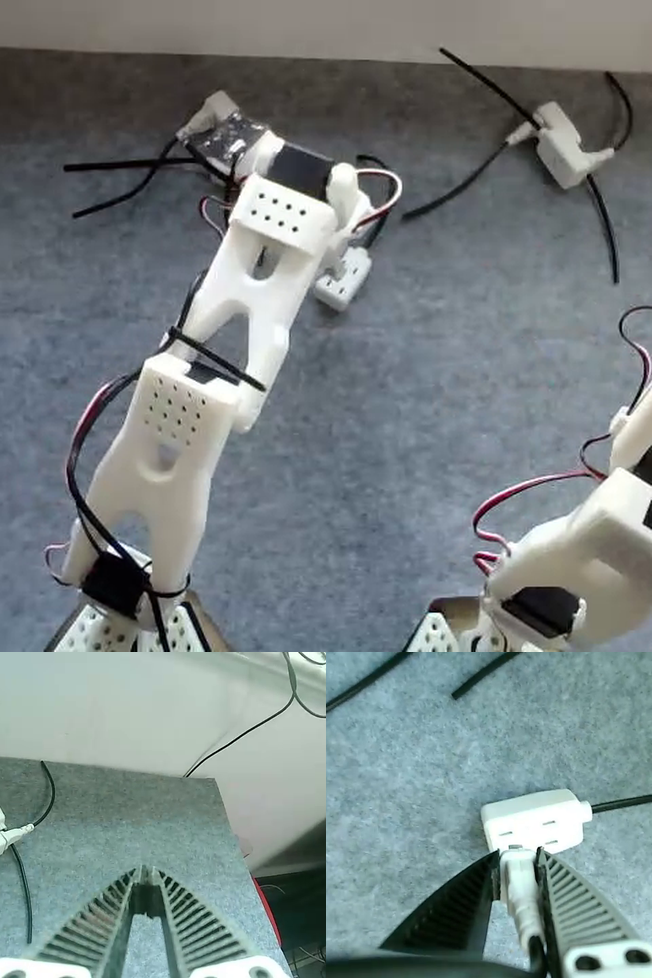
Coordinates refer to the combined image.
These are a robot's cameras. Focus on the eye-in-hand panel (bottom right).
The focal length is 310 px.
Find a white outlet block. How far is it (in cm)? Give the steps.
Position in the image: (535, 819)
Edges: (486, 834), (591, 813)
Size in the image = sqrt((591 - 486)**2 + (834 - 813)**2) = 107 px
Actual size ~ 5.6 cm
Depth = focal length * actual size / size in the image = 310 * 5.6 / 107 = 16.2 cm
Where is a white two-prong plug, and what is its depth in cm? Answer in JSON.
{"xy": [520, 888], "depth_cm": 11.3}
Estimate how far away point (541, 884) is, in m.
0.113
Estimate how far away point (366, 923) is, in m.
0.174
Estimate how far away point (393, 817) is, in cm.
15.6
